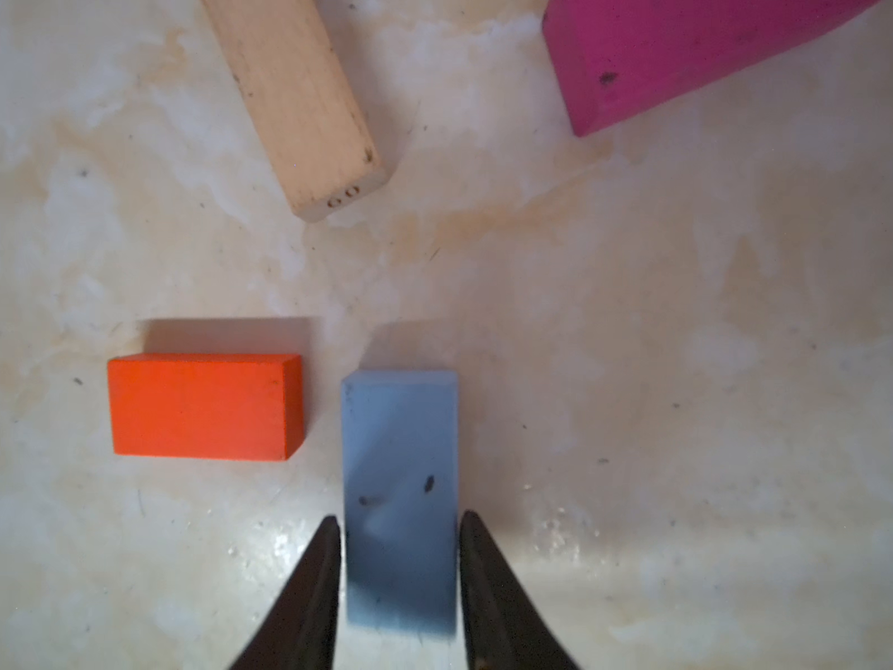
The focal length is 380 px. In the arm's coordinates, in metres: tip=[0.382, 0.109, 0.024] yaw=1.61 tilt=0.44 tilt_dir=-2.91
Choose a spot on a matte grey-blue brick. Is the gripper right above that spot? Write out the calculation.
Matte grey-blue brick: pixel (399, 440)
Going straight down, the gripper lands at: (394, 543)
Offset right in the image ≈ 0.001 m
Offset up in the image ≈ 0.026 m
Image right, in the arm's axes = (cos(yaw), sin(yaw)) = (cos(1.61), sin(1.61)) = (-0.039, 0.999)
Image up, in the arm's axes = (-sin(yaw), cos(yaw)) = (-0.999, -0.039)
Move = offset right * image right + offset up * image up = 0.001 * (-0.039, 0.999) + 0.026 * (-0.999, -0.039) = (-0.026, 0.000) m
New position = tip + move = (0.382, 0.109) + (-0.026, 0.000) = (0.356, 0.109) m
Length of the move = sqrt((-0.026)^2 + 0.000^2) = 0.026 m
Lined up (within 0.02 m)? 0.026 >= 0.02, so no
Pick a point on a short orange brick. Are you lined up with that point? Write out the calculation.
Short orange brick: pixel (205, 406)
Going straight down, the gripper lands at: (394, 543)
Offset right in the image ≈ -0.051 m
Offset up in the image ≈ 0.031 m
Image right, in the arm's axes = (cos(yaw), sin(yaw)) = (cos(1.61), sin(1.61)) = (-0.039, 0.999)
Image up, in the arm's axes = (-sin(yaw), cos(yaw)) = (-0.999, -0.039)
Move = offset right * image right + offset up * image up = -0.051 * (-0.039, 0.999) + 0.031 * (-0.999, -0.039) = (-0.029, -0.052) m
New position = tip + move = (0.382, 0.109) + (-0.029, -0.052) = (0.353, 0.057) m
Length of the move = sqrt((-0.029)^2 + (-0.052)^2) = 0.060 m
Lined up (within 0.02 m)? 0.060 >= 0.02, so no
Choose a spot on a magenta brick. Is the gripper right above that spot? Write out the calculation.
Magenta brick: pixel (664, 58)
Going straight down, the gripper lands at: (394, 543)
Offset right in the image ≈ 0.057 m
Offset up in the image ≈ 0.105 m
Image right, in the arm's axes = (cos(yaw), sin(yaw)) = (cos(1.61), sin(1.61)) = (-0.039, 0.999)
Image up, in the arm's axes = (-sin(yaw), cos(yaw)) = (-0.999, -0.039)
Move = offset right * image right + offset up * image up = 0.057 * (-0.039, 0.999) + 0.105 * (-0.999, -0.039) = (-0.107, 0.053) m
New position = tip + move = (0.382, 0.109) + (-0.107, 0.053) = (0.275, 0.162) m
Length of the move = sqrt((-0.107)^2 + 0.053^2) = 0.119 m
Lined up (within 0.02 m)? 0.119 >= 0.02, so no
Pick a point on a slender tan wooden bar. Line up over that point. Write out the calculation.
Slender tan wooden bar: pixel (301, 105)
Going straight down, the gripper lands at: (394, 543)
Offset right in the image ≈ -0.022 m
Offset up in the image ≈ 0.100 m
Image right, in the arm's axes = (cos(yaw), sin(yaw)) = (cos(1.61), sin(1.61)) = (-0.039, 0.999)
Image up, in the arm's axes = (-sin(yaw), cos(yaw)) = (-0.999, -0.039)
Move = offset right * image right + offset up * image up = -0.022 * (-0.039, 0.999) + 0.100 * (-0.999, -0.039) = (-0.099, -0.026) m
New position = tip + move = (0.382, 0.109) + (-0.099, -0.026) = (0.283, 0.083) m
Length of the move = sqrt((-0.099)^2 + (-0.026)^2) = 0.102 m
Lined up before moving (within 0.02 m)? 0.102 >= 0.02, so no
